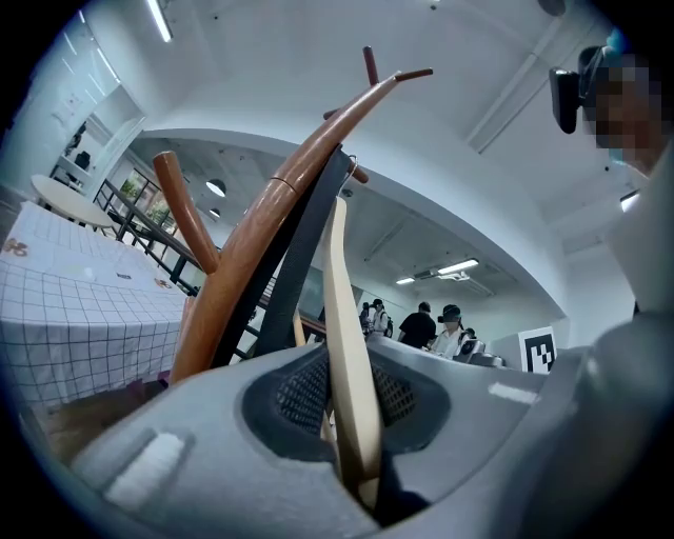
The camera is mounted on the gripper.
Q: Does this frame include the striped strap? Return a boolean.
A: False
